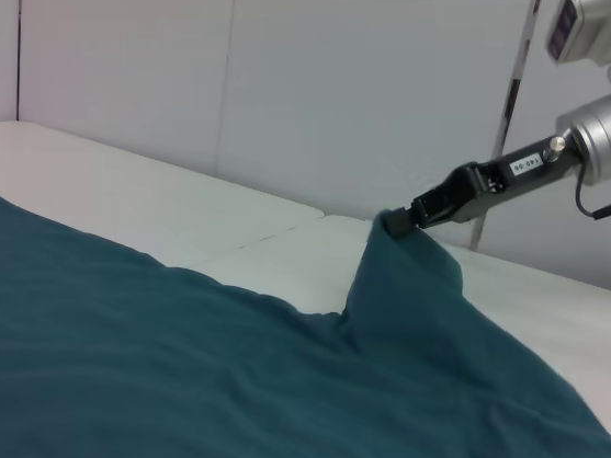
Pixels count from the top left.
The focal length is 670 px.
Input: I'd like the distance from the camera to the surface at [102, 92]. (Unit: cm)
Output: Roughly 102.4 centimeters.
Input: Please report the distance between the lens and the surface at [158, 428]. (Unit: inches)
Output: I'd say 14.3 inches.
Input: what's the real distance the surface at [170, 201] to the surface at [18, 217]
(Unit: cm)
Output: I'd say 20.1 centimeters.
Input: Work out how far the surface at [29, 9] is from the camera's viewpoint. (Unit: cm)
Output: That's 104.7 centimeters.
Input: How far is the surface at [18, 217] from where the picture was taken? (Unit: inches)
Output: It's about 25.6 inches away.
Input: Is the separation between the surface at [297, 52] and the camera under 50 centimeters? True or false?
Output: False
